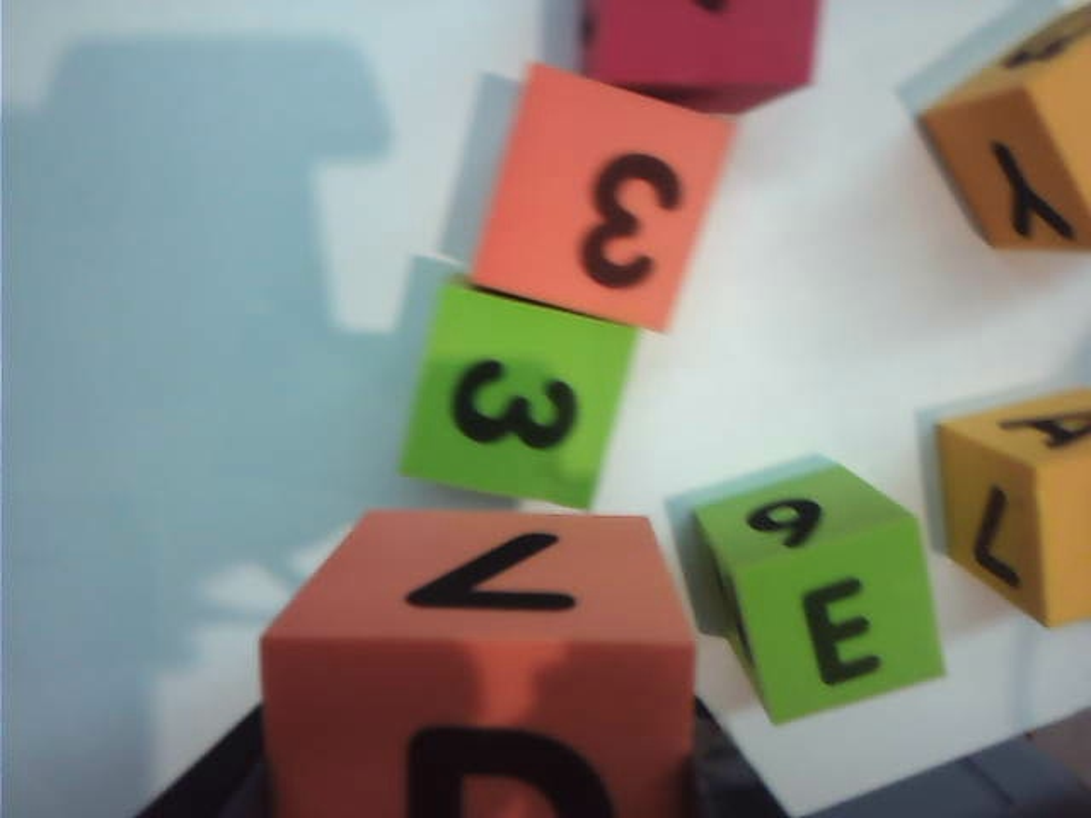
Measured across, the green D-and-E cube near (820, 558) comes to 53 mm.
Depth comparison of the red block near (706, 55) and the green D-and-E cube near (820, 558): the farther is the green D-and-E cube.
